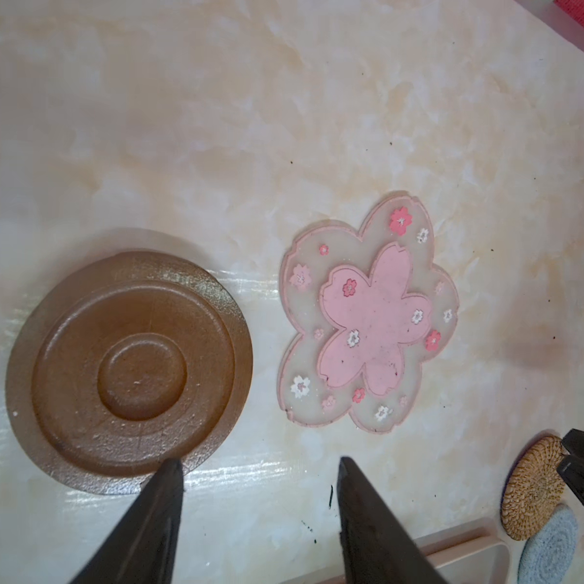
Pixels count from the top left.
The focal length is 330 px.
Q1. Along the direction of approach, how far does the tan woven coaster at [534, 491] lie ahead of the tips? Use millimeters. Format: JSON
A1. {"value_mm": 147}

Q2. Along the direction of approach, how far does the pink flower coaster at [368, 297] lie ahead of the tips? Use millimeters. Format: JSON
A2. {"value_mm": 125}

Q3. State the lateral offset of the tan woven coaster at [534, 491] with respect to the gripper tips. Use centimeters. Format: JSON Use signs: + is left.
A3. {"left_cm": -29}

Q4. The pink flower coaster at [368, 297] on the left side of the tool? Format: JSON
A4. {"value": false}

